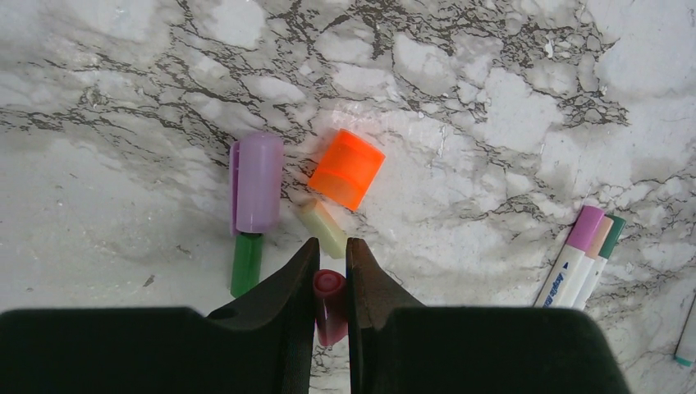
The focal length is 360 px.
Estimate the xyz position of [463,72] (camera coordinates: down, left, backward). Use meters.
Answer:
(-0.068, -0.059, -0.187)

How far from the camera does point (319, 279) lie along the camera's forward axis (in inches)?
4.69

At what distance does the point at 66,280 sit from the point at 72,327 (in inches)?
5.67

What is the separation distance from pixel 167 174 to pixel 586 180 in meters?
0.253

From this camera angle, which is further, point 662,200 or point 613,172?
point 662,200

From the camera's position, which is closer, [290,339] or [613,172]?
[290,339]

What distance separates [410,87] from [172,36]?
10.8cm

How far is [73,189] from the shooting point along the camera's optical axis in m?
0.137

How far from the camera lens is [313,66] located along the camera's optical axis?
0.522 ft

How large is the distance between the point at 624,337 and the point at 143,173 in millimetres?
376

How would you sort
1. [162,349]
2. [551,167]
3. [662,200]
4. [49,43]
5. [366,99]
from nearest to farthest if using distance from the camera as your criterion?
[162,349] → [49,43] → [366,99] → [551,167] → [662,200]

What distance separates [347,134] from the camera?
16.0 cm

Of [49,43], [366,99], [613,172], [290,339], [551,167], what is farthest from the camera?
[613,172]

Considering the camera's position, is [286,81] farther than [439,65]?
No

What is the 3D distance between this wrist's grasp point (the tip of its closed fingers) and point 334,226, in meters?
0.024

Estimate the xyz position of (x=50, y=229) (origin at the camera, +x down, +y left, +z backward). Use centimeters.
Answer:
(1.1, 11.8, -13.8)

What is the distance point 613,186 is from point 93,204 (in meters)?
0.310

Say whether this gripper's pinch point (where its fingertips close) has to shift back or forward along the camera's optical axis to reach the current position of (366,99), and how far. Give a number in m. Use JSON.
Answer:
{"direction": "forward", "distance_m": 0.022}

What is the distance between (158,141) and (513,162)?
189 mm

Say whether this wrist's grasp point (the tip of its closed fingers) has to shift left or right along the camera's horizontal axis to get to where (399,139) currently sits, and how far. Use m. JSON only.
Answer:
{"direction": "right", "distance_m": 0.032}

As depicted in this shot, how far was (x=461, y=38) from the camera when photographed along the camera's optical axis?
182 millimetres

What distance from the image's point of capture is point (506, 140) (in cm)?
20.7

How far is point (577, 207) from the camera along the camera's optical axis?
0.793 feet

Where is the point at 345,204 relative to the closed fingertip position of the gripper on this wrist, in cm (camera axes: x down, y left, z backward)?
(-1.7, -0.4, -1.6)

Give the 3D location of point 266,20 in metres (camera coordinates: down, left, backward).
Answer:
(-0.076, 0.036, -0.148)

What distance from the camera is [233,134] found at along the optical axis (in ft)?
0.503

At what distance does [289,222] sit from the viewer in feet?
0.563
